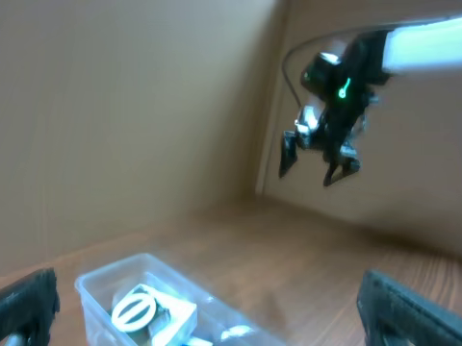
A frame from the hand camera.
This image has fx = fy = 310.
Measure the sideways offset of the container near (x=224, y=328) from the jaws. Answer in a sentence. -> My estimate is 0.02 m to the right.
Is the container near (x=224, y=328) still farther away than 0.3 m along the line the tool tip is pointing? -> Nope
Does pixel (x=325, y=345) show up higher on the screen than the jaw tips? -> Nope.
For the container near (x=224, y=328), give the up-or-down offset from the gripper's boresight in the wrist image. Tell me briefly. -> About 0.30 m down.
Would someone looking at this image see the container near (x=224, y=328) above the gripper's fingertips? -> Nope.
